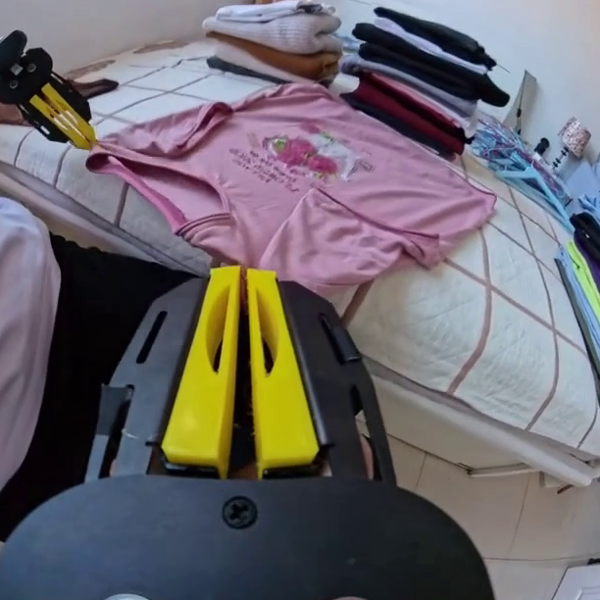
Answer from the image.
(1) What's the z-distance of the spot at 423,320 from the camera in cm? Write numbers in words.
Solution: thirty-five centimetres
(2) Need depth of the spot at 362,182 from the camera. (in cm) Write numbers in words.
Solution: forty-two centimetres
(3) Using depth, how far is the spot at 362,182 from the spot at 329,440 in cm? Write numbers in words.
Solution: forty-three centimetres
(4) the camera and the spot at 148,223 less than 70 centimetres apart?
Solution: yes
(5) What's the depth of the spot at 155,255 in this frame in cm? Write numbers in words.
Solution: thirty-nine centimetres
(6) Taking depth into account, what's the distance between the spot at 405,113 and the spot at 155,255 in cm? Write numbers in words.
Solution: sixty-seven centimetres
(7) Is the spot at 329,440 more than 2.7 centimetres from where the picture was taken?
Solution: yes
